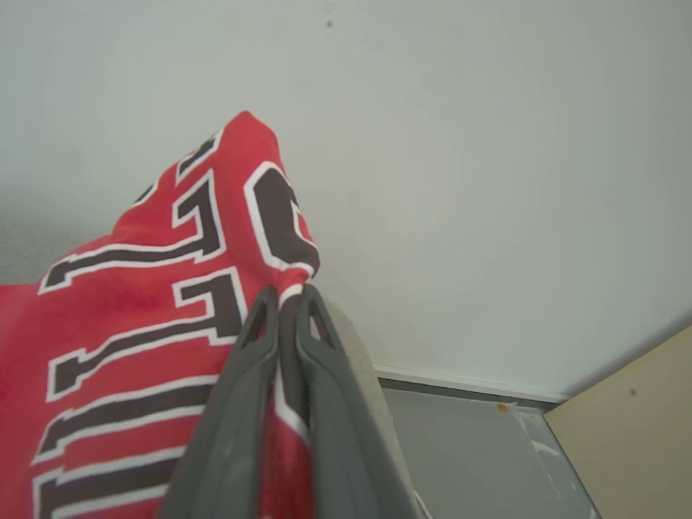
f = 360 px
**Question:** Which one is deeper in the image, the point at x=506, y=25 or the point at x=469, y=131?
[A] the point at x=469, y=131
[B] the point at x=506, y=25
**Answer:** [A] the point at x=469, y=131

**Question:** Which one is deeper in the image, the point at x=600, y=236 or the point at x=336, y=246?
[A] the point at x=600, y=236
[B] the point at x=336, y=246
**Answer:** [A] the point at x=600, y=236

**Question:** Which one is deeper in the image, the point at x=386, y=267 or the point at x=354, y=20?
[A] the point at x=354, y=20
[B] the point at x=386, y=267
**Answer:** [B] the point at x=386, y=267

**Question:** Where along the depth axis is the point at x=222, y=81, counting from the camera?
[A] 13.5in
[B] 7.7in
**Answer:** [A] 13.5in

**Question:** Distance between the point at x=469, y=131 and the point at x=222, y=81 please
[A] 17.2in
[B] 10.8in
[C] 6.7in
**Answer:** [B] 10.8in

